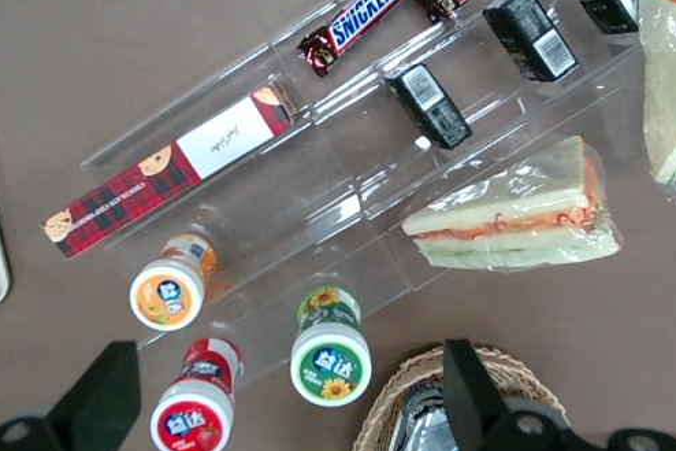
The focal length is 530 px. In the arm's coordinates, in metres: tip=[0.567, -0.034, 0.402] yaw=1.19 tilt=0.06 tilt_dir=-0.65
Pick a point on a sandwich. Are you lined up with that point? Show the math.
Sandwich: at (537, 214)
Spot straight below the gripper: (327, 144)
Error right in the picture ≈ 0.137 m
Error up in the picture ≈ -0.013 m
Picture right, in the arm's axes = (cos(yaw), sin(yaw)) = (cos(1.19), sin(1.19)) = (0.372, 0.928)
Picture up, in the arm's axes = (-sin(yaw), cos(yaw)) = (-0.928, 0.372)
Move = error right × picture right + error up × picture up = 0.137 × (0.372, 0.928) + (-0.013) × (-0.928, 0.372) = (0.063, 0.122) m
Goal = tip + move = (0.567, -0.034) + (0.063, 0.122) = (0.630, 0.088) m
Distance to move = √(0.063² + 0.122²) = 0.137 m
Lined up (within 0.02 m)? 0.137 ≥ 0.02, so no
